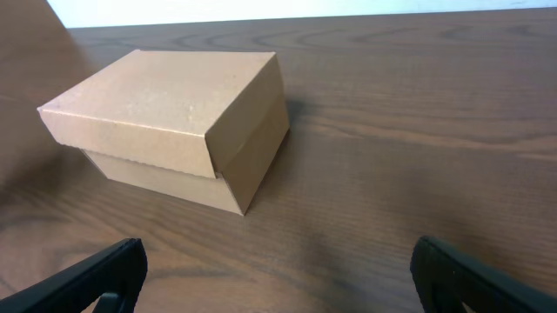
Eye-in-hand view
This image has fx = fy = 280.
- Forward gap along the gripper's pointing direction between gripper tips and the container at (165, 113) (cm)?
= 14.4
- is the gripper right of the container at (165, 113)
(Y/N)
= Y.
